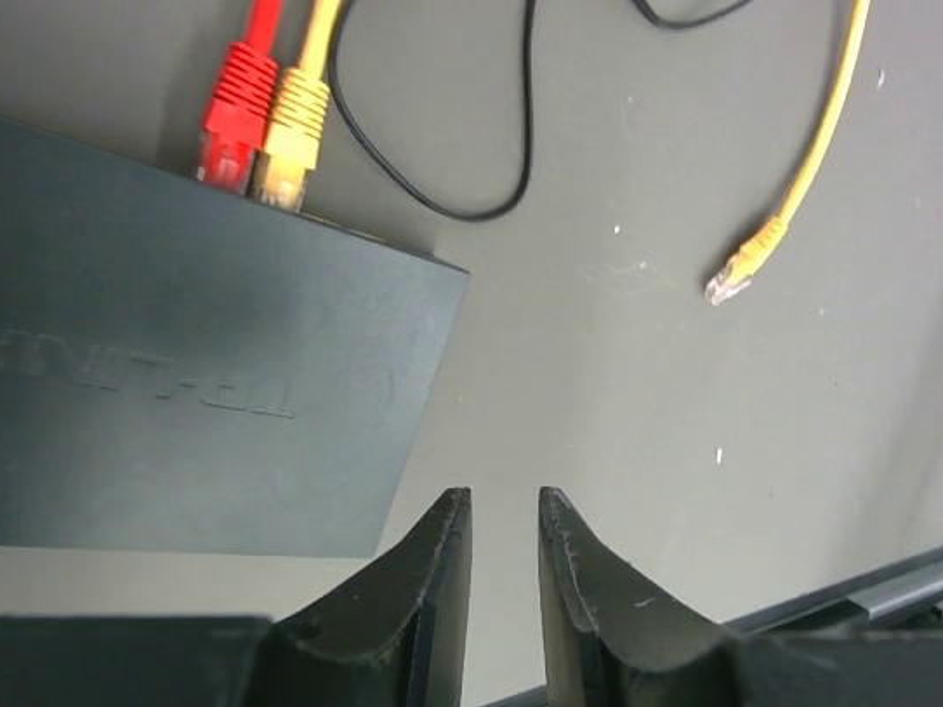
Q: If objects were handed over in order from the top of the image to the bottom, which of the yellow plug located at 294,122 or the switch located at 162,365 would be handed over first?
(a) the switch
(b) the yellow plug
A: b
Q: Suppose two grippers wait at opposite side edges of the image. Which one, right or left, has the longer reach to the switch located at 162,365?
(a) left
(b) right
A: b
Q: A caption banner slides in from one edge of the photo. From which edge, top or bottom, must it come to cover the switch located at 162,365 before the red plug located at 238,113?
(a) bottom
(b) top
A: a
Q: Turn this picture through a half turn: is the red plug located at 238,113 then on the left or right of it?
(a) left
(b) right
A: b
